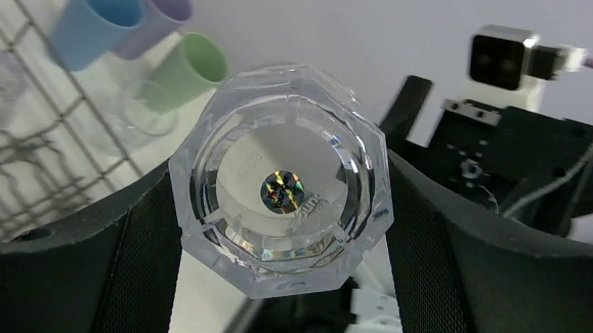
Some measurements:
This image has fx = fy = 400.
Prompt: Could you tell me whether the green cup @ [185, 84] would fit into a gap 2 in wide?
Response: no

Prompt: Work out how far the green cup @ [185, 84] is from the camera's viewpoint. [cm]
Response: 56.7 cm

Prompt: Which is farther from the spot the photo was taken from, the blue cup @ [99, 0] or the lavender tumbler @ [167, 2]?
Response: the lavender tumbler

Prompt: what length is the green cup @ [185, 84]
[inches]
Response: 5.5 in

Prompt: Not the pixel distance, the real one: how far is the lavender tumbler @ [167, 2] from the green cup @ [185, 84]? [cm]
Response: 14.7 cm

